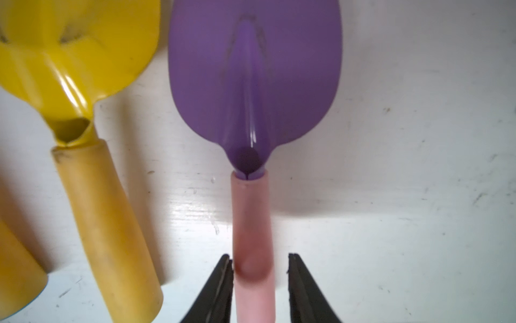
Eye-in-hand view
Input: If the image is read out row by row starting from the top, is the wooden handle at (110, 232) reached before the yellow shovel at (78, 48)?
Output: no
Input: Drawing a vertical line through the pink handle at (253, 258), how many of the wooden handle at (110, 232) and the pink handle at (253, 258) lie strictly to its right in the picture: none or one?
Output: none
Input: Would pulling the yellow shovel at (78, 48) toward the pink handle at (253, 258) mean dragging it to the right in the image?
Output: yes
